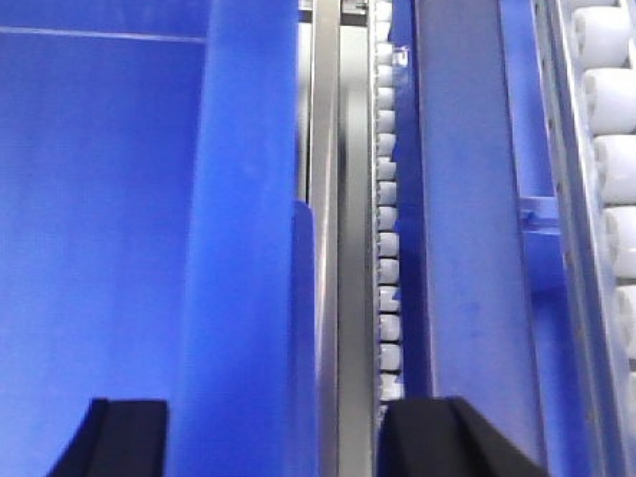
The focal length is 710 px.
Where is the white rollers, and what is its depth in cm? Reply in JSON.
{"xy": [619, 178], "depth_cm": 30.3}
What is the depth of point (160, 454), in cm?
9.7
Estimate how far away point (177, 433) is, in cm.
10.2
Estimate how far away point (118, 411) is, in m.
0.103
